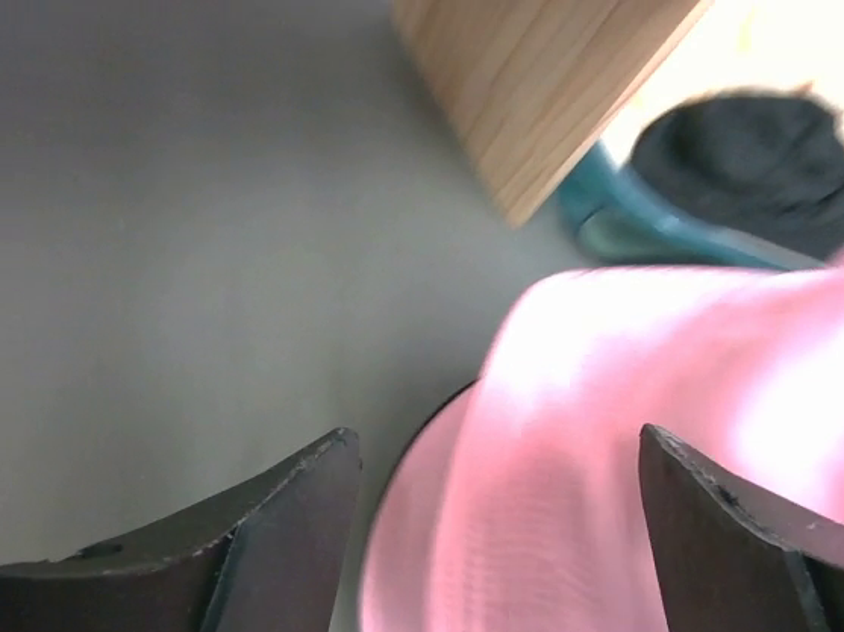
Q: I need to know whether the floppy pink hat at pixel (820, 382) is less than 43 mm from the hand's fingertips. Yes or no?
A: no
